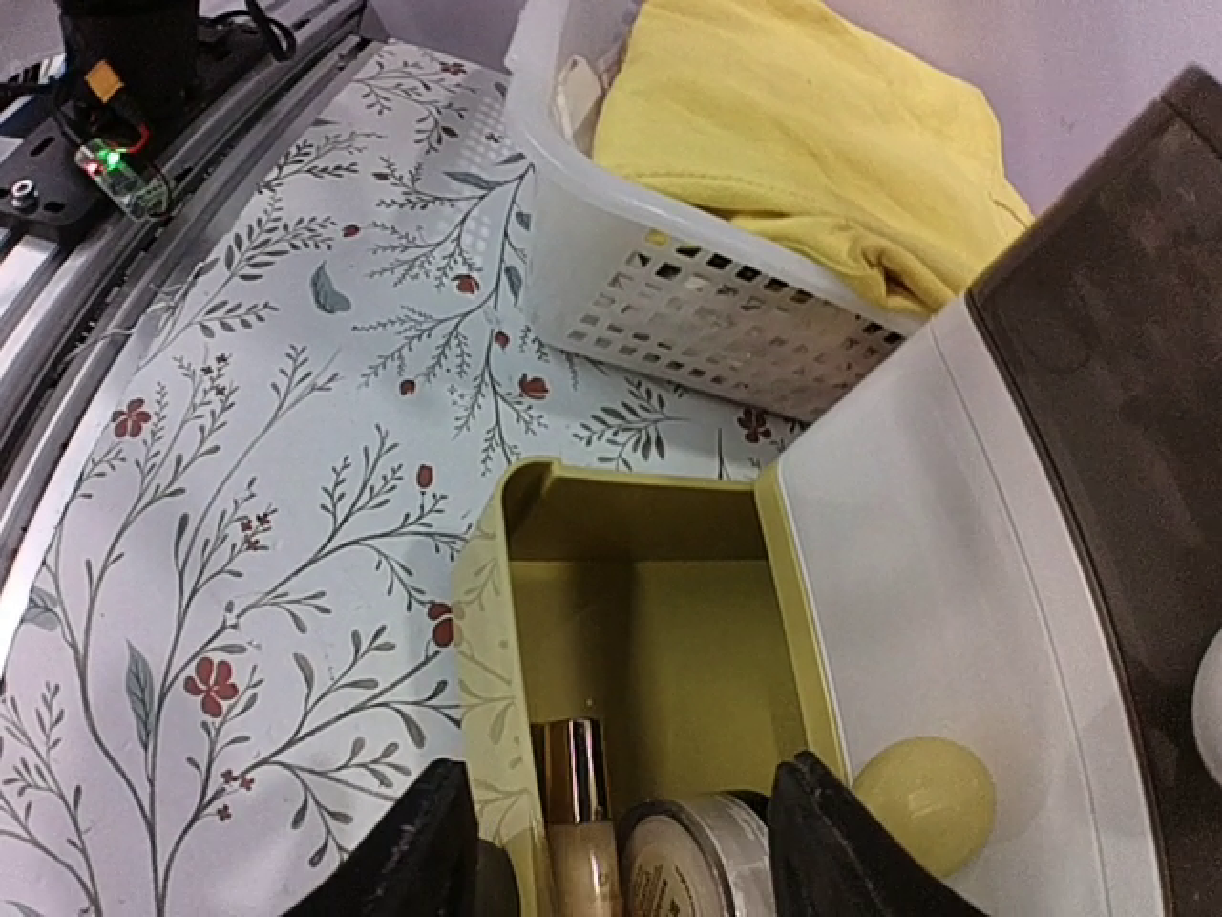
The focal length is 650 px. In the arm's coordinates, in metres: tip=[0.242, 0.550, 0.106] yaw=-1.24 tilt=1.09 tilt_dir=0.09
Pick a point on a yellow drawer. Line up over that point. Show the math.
Yellow drawer: pixel (631, 652)
Spot straight below the gripper: (543, 802)
Offset right in the picture ≈ 0.043 m
Offset up in the picture ≈ 0.052 m
Picture right, in the arm's axes = (cos(yaw), sin(yaw)) = (cos(-1.24), sin(-1.24)) = (0.325, -0.946)
Picture up, in the arm's axes = (-sin(yaw), cos(yaw)) = (0.946, 0.325)
Move = offset right · picture right + offset up · picture up = 0.043 · (0.325, -0.946) + 0.052 · (0.946, 0.325) = (0.063, -0.024) m
Goal = tip + move = (0.242, 0.550) + (0.063, -0.024) = (0.305, 0.526) m
Length of the move = √(0.063² + (-0.024)²) = 0.067 m
Lined up before the move (within 0.02 m)? 0.067 ≥ 0.02, so no
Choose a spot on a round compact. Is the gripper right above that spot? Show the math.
Round compact: pixel (697, 849)
Spot straight below the gripper: (543, 802)
Offset right in the picture ≈ 0.035 m
Offset up in the picture ≈ -0.011 m
Picture right, in the arm's axes = (cos(yaw), sin(yaw)) = (cos(-1.24), sin(-1.24)) = (0.325, -0.946)
Picture up, in the arm's axes = (-sin(yaw), cos(yaw)) = (0.946, 0.325)
Move = offset right · picture right + offset up · picture up = 0.035 · (0.325, -0.946) + (-0.011) · (0.946, 0.325) = (0.001, -0.037) m
Goal = tip + move = (0.242, 0.550) + (0.001, -0.037) = (0.243, 0.513) m
Length of the move = √(0.001² + (-0.037)²) = 0.037 m
Lined up (within 0.02 m)? 0.037 ≥ 0.02, so no
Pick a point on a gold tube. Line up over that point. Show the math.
Gold tube: pixel (569, 812)
Spot straight below the gripper: (543, 802)
Offset right in the picture ≈ 0.018 m
Offset up in the picture ≈ -0.001 m
Picture right, in the arm's axes = (cos(yaw), sin(yaw)) = (cos(-1.24), sin(-1.24)) = (0.325, -0.946)
Picture up, in the arm's axes = (-sin(yaw), cos(yaw)) = (0.946, 0.325)
Move = offset right · picture right + offset up · picture up = 0.018 · (0.325, -0.946) + (-0.001) · (0.946, 0.325) = (0.005, -0.017) m
Goal = tip + move = (0.242, 0.550) + (0.005, -0.017) = (0.247, 0.533) m
Length of the move = √(0.005² + (-0.017)²) = 0.018 m
Lined up before the move (within 0.02 m)? 0.018 < 0.02, so yes
